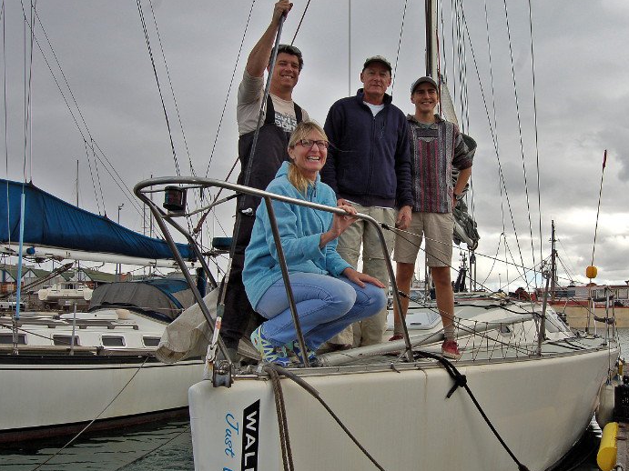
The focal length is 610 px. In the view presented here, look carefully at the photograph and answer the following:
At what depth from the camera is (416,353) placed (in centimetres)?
327

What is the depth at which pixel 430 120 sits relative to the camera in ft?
15.1

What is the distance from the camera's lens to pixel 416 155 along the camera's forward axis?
4492mm

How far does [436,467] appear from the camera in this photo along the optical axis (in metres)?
3.07

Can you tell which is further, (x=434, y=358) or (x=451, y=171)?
(x=451, y=171)

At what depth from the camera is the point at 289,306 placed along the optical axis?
8.77 ft

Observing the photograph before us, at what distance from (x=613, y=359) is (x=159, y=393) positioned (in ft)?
22.6

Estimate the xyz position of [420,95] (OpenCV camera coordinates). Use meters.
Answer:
(0.78, -1.04, 4.50)

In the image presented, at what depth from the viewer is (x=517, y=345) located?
4.30 m

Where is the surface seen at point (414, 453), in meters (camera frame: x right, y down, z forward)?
(0.48, 1.05, 2.93)

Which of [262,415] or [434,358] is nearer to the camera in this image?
[262,415]

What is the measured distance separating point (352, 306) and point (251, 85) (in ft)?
4.69

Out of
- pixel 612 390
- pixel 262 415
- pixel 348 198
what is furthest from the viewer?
pixel 612 390

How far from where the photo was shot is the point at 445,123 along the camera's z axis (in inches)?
181

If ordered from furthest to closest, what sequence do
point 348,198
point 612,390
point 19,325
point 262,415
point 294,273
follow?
point 19,325
point 612,390
point 348,198
point 294,273
point 262,415

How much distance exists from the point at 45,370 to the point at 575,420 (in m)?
7.00

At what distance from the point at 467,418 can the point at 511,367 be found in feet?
1.62

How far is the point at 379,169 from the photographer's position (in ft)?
12.9

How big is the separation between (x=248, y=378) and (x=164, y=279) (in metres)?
11.3

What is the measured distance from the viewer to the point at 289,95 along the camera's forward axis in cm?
379

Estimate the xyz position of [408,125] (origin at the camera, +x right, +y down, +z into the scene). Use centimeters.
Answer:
(65, -77, 423)

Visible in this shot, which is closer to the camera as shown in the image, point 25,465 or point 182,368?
point 25,465

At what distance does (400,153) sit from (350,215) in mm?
1704
